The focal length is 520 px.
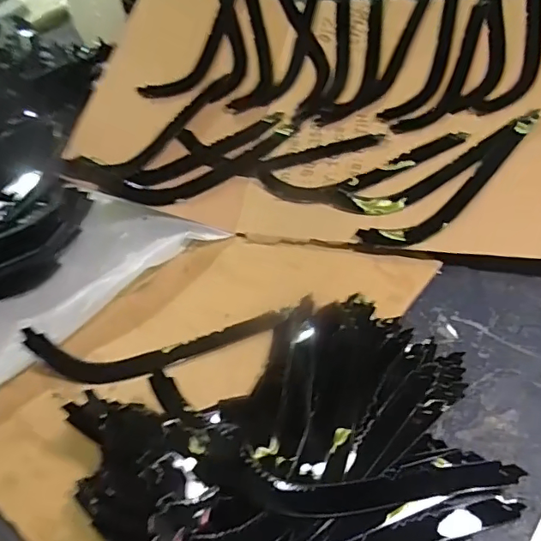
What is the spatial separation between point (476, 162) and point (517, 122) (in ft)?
0.19

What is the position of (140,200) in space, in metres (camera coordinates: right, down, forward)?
(-0.125, -0.067, 0.516)

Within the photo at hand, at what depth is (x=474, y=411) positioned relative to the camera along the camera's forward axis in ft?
1.25

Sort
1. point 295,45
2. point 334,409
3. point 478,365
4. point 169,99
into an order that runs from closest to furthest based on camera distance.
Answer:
point 334,409
point 478,365
point 169,99
point 295,45

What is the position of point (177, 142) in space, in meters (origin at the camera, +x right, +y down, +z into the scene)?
(-0.094, -0.129, 0.549)

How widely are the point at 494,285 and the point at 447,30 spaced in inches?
12.69

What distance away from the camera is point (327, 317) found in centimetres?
42.4

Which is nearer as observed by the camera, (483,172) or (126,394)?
(126,394)

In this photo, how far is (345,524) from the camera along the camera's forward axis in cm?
31.2

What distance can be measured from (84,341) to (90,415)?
0.11 metres

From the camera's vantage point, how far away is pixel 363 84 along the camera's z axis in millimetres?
586

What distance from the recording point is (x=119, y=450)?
32.3cm

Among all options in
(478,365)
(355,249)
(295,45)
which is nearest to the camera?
(478,365)

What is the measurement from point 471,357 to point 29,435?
34.9 cm

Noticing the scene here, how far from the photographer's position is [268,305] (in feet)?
1.49

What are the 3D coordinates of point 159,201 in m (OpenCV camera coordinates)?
(-0.107, -0.067, 0.520)

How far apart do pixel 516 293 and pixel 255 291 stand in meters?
0.24

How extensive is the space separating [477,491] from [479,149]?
0.33m

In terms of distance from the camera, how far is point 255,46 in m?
0.63

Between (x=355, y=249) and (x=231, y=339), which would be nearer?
(x=231, y=339)

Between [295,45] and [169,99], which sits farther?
[295,45]

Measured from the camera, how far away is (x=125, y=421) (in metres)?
0.34

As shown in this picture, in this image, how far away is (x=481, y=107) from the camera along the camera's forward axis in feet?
1.75
